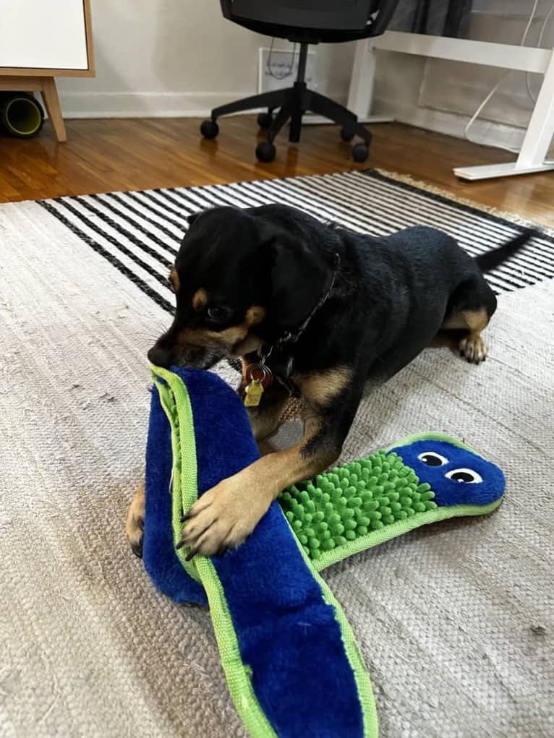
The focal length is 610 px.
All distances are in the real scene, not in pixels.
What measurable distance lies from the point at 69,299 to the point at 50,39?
1547mm

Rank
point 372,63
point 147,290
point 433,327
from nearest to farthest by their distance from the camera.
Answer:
point 433,327, point 147,290, point 372,63

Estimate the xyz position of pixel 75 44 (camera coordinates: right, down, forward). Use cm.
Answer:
(-82, -132, 247)

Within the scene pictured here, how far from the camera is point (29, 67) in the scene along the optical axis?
7.95 ft

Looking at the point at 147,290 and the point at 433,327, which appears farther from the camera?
the point at 147,290

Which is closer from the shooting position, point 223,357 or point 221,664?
point 221,664

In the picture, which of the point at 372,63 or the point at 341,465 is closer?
the point at 341,465

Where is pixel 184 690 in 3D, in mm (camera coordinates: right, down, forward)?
(-102, 353, 668)

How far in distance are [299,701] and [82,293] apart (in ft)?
3.80

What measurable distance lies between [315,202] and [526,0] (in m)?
2.11

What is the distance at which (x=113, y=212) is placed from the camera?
1992 mm

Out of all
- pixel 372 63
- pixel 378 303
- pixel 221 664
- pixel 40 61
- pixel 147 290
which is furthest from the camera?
pixel 372 63

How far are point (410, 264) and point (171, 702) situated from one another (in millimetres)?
842

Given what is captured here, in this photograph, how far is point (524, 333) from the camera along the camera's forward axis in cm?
156

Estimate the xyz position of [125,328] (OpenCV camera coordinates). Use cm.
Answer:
(-34, -9, 137)

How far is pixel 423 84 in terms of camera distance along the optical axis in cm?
410

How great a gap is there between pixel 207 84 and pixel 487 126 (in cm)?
174

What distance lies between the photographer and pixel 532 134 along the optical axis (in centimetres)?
297

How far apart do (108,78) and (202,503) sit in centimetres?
318

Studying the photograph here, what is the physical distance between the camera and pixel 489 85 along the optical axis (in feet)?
12.4

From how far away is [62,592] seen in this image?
0.76m

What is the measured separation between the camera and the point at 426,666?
724 mm

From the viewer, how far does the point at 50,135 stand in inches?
112
